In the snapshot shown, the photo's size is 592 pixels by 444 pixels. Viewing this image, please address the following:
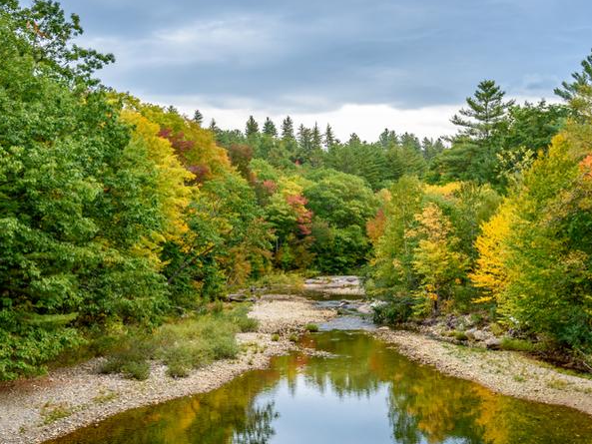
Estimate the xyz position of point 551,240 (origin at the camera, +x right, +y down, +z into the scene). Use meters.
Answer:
(11.37, 0.84, 25.70)

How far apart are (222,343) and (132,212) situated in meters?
8.27

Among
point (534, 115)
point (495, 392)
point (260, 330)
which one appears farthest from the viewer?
point (534, 115)

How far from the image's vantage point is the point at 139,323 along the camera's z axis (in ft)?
87.2

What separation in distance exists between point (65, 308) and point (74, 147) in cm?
768

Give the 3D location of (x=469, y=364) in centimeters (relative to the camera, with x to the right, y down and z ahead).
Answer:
(787, 646, 2600)

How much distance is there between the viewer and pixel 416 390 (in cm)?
2299

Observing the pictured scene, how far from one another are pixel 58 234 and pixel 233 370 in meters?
9.75

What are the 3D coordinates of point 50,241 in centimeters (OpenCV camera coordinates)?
(-737, 64, 1833)

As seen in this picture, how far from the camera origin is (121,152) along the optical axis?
24.4 m

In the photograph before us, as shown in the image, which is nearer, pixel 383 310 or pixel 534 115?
pixel 383 310

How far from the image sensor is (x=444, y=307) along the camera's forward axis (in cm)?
3840

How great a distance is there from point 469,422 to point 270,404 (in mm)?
7181

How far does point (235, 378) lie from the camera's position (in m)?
24.8

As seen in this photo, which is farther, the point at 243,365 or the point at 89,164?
the point at 243,365

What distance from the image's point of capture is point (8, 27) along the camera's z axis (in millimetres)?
20599

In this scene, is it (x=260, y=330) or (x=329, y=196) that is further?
(x=329, y=196)

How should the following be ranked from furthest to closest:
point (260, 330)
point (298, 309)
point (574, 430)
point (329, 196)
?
point (329, 196) > point (298, 309) > point (260, 330) > point (574, 430)

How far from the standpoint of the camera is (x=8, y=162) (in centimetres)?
1624

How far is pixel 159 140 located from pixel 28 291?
17446 mm

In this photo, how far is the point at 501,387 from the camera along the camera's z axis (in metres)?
22.4

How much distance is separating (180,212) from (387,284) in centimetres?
1667

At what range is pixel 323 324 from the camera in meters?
39.8
